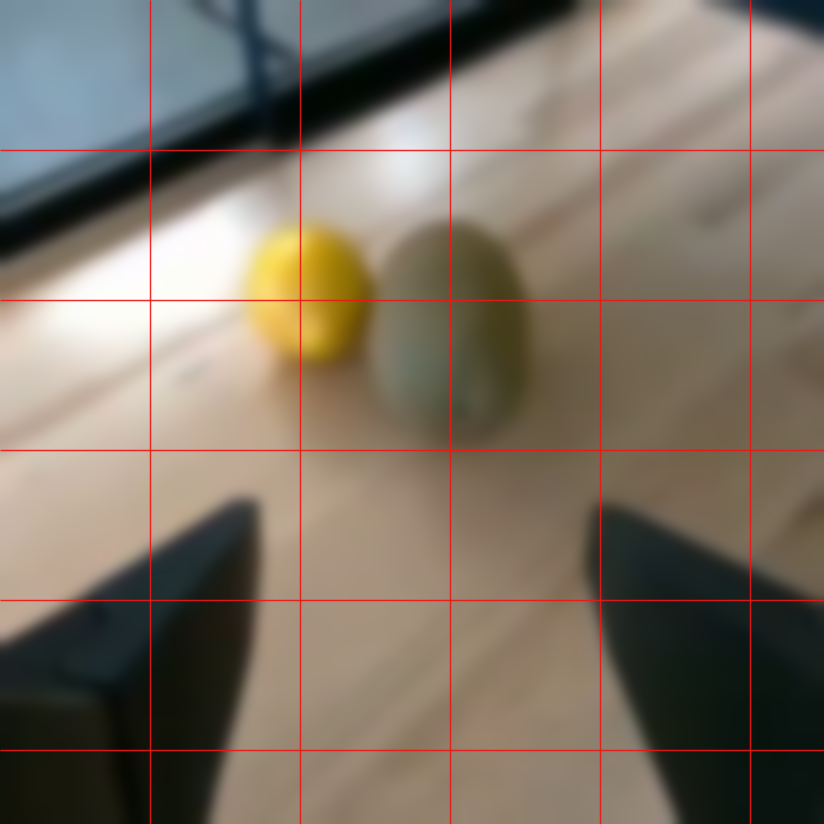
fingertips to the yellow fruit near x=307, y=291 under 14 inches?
Yes
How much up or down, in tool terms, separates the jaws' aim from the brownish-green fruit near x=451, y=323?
Up by 0.3 inches
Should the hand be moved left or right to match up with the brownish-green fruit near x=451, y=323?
Right
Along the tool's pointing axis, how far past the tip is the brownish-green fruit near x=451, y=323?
About 4.5 inches
